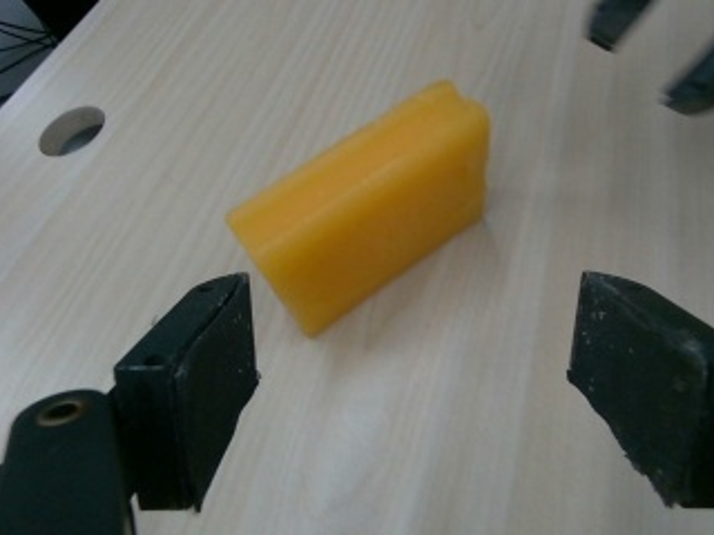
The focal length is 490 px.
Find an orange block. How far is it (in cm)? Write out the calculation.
Pixel: (369, 201)
Opposite edges: (267, 277), (489, 124)
Apparent span = sqrt((489 - 267)^2 + (277 - 124)^2) = 270 px
Physical span: about 10.5 cm
Distance from the camera = focal length * physical span / apparent span = 490 * 10.5 / 270 = 19.1 cm
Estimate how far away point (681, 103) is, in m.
0.176
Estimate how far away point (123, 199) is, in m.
0.298
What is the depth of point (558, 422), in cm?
19.2
